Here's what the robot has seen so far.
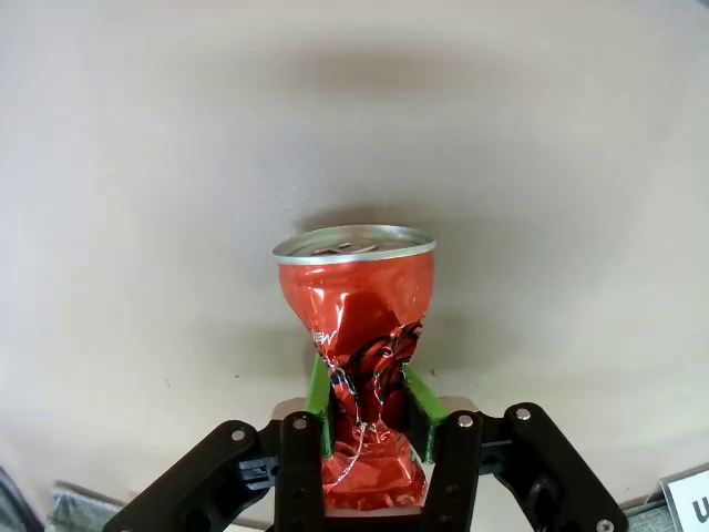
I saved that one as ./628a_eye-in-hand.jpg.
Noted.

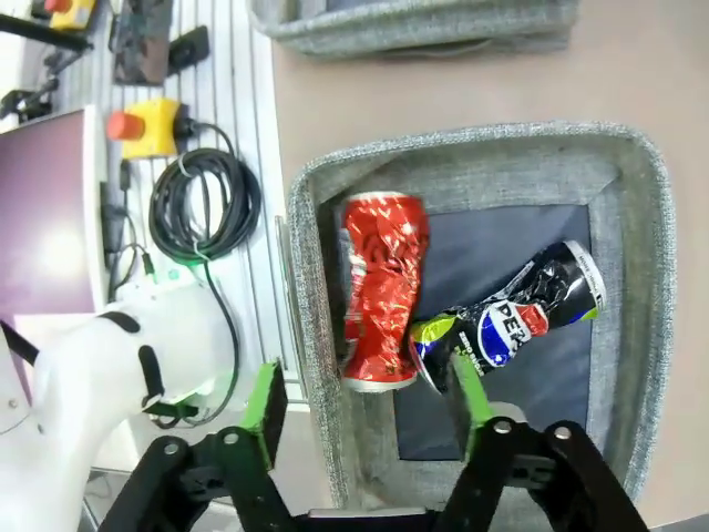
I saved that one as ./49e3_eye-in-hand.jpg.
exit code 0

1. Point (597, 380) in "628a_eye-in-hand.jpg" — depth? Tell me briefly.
Its depth is about 17.9cm.
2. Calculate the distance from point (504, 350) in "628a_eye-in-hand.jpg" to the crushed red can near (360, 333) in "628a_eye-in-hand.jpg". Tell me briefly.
I get 8.7cm.
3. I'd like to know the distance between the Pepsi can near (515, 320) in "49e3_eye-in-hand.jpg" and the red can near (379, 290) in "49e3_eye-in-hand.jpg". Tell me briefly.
I'd say 8.8cm.
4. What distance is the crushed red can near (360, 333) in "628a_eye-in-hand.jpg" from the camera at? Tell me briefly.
About 12.1cm.
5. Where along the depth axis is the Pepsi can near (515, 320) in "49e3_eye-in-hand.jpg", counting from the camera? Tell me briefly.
The Pepsi can near (515, 320) in "49e3_eye-in-hand.jpg" sits about 23.8cm away.
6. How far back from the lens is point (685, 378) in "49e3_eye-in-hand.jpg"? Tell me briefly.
Roughly 25.0cm.
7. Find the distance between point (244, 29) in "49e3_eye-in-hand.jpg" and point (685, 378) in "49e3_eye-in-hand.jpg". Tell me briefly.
That's roughly 62.9cm.
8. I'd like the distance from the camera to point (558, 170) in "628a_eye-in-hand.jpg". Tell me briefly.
Around 14.7cm.
